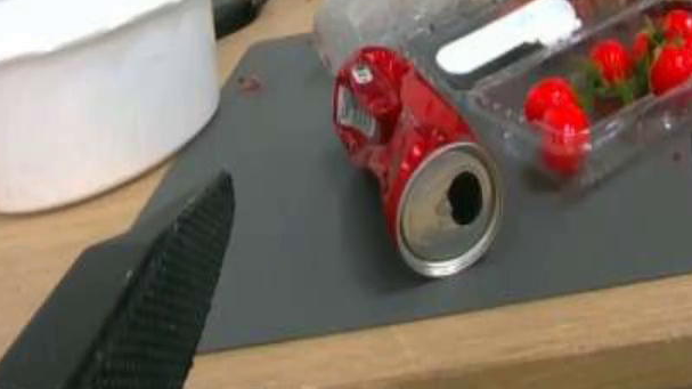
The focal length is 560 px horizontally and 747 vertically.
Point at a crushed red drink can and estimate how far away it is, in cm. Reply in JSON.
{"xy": [400, 130], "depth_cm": 26.7}
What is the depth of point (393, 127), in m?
0.300
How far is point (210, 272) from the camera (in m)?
0.108
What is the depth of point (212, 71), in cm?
45.9
